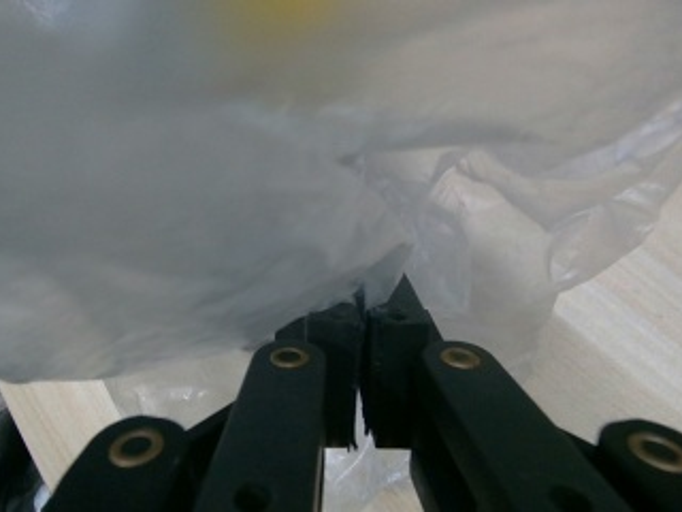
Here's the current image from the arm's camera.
Q1. In the actual world, the spot at (333, 342) is how far from the spot at (301, 368)?
A1. 0.013 metres

Q2. In the actual world, the spot at (644, 299) is how far from the spot at (666, 252)?
A2. 0.020 metres

Q3. In the actual world, the spot at (45, 451) is how far from the spot at (623, 376)?
A3. 0.221 metres

Q4. Which is at a greater distance from the camera, the spot at (333, 342) or the spot at (636, 350)?
A4. The spot at (636, 350)

